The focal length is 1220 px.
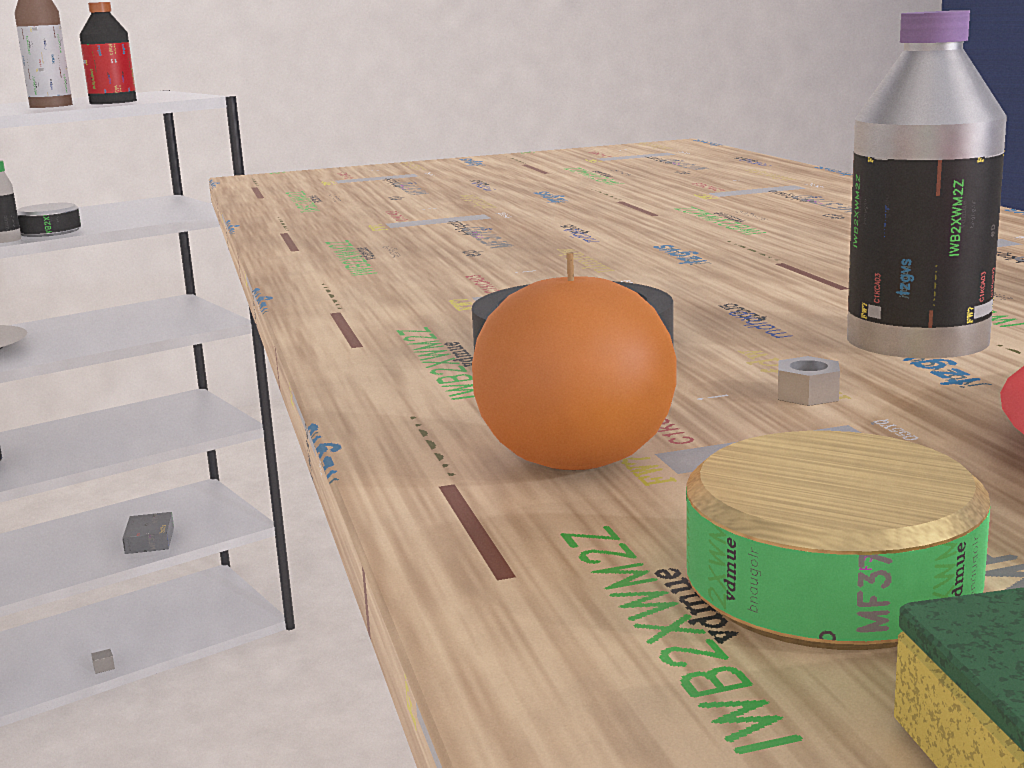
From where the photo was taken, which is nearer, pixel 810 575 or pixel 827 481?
pixel 810 575

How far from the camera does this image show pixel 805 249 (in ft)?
2.72

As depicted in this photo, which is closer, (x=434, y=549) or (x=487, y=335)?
(x=434, y=549)

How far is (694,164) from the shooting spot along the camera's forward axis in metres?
1.26

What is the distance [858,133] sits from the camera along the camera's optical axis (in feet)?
1.90

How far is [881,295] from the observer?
580mm

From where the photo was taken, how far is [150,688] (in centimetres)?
185.9

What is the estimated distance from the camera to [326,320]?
2.307 ft

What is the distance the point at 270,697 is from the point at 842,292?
134.2 cm

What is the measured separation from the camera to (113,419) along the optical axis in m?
1.99

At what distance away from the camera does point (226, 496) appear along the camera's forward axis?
6.873ft

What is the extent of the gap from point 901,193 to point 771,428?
14.3cm

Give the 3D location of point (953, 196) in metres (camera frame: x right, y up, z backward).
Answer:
(0.200, 0.085, -0.555)

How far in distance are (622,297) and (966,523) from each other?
6.21 inches

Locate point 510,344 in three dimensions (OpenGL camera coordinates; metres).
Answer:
(-0.001, 0.014, -0.434)

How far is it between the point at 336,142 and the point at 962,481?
2.94 m

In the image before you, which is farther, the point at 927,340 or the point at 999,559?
the point at 927,340
